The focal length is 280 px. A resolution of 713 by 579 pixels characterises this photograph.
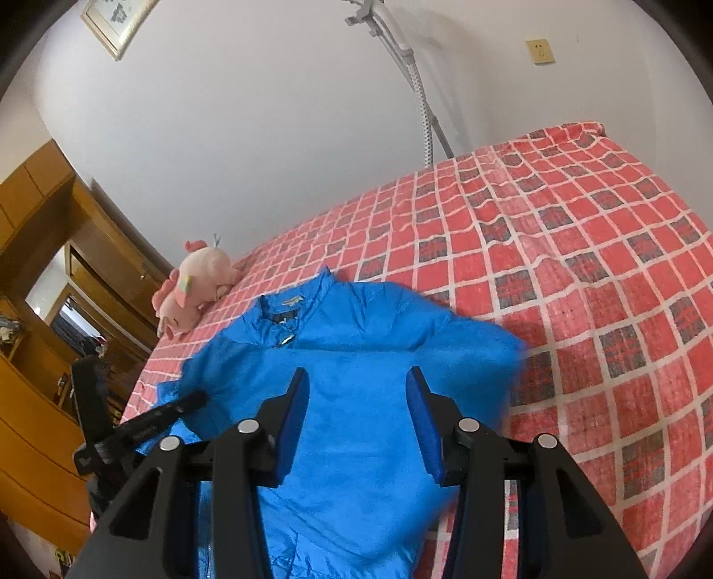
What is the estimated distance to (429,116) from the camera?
60.8 cm

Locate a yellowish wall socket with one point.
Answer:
(539, 51)

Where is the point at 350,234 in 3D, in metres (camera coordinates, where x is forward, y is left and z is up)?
(0.522, 0.012, 0.134)

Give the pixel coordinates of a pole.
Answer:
(421,111)

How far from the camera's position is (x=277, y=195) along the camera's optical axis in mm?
1101

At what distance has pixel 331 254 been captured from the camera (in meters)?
0.508

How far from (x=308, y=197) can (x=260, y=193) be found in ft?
0.773

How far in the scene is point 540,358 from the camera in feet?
0.637

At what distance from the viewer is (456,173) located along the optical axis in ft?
1.528

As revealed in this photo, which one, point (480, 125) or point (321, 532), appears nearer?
point (321, 532)

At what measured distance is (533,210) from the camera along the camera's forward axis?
30.0 centimetres

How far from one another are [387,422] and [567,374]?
0.511ft

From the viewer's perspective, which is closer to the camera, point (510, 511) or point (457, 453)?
point (457, 453)

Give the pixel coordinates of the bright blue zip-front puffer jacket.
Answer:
[356,422]

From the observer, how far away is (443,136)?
665 millimetres

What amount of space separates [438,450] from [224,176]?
1.339m

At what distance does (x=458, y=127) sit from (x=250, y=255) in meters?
0.822

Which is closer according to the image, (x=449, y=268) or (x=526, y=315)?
(x=526, y=315)

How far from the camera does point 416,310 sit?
0.926 ft

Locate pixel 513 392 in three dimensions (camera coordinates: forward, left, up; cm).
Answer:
(19.2, -13.0, -7.4)
